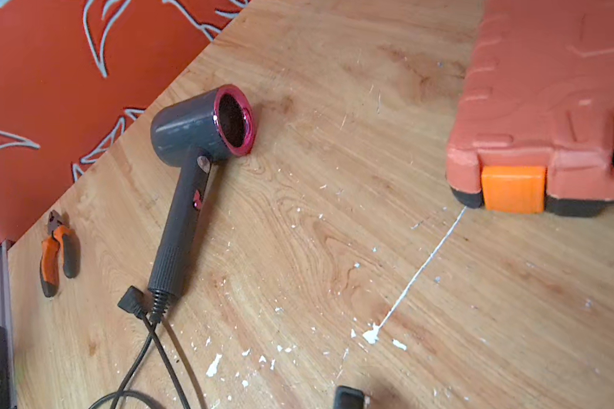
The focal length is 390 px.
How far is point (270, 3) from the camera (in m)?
0.653
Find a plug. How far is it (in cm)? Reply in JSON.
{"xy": [347, 395], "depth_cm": 26.4}
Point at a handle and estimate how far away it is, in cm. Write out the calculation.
Pixel: (167, 276)
Edges: (162, 303), (197, 148)
Size in pixels = sqrt((197 - 162)^2 + (303 - 148)^2) = 159 px
Real size: about 16.8 cm
Distance from the camera = focal length * real size / size in pixels = 390 * 16.8 / 159 = 41.2 cm
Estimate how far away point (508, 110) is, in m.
0.262
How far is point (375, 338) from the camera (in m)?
0.289
